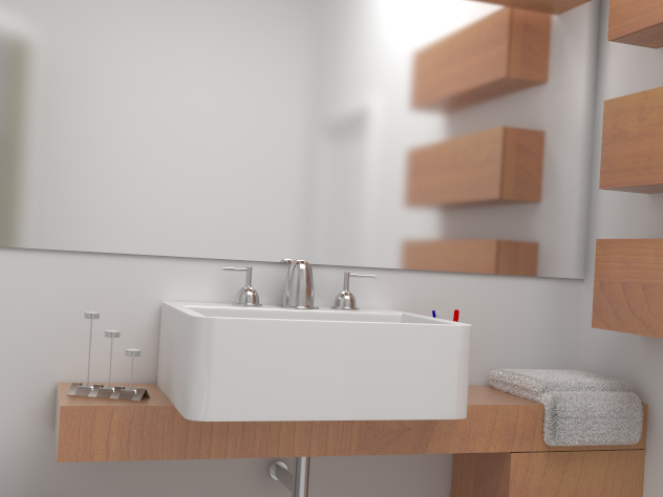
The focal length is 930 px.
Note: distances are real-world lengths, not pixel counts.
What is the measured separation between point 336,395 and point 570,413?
0.71m

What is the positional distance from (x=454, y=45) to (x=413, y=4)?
168 mm

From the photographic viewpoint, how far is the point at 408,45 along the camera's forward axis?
2666 millimetres

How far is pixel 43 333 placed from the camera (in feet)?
7.84

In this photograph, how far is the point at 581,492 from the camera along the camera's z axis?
245 cm

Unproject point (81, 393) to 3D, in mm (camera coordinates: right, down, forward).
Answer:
(-580, 338, 2211)

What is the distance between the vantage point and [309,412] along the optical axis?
2.03 metres

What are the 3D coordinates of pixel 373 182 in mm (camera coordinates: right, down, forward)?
(121, -186, 2637)

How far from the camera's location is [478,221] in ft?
8.97

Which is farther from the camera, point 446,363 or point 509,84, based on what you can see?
point 509,84

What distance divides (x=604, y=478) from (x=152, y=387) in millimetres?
1222

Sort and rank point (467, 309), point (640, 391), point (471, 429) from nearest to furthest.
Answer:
point (471, 429), point (640, 391), point (467, 309)

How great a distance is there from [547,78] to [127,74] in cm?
124

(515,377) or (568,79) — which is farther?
(568,79)

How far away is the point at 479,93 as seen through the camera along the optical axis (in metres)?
2.73

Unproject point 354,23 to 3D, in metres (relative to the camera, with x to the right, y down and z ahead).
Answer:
(0.06, -0.63, 2.62)

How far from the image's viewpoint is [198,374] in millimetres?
1963

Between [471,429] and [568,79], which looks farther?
[568,79]

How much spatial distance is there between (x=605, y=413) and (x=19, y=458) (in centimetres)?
150

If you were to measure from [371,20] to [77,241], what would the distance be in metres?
1.01

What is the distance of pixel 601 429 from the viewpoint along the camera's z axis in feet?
7.94

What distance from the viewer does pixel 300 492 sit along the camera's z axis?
2.32 metres

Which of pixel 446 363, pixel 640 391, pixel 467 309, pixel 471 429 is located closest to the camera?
pixel 446 363
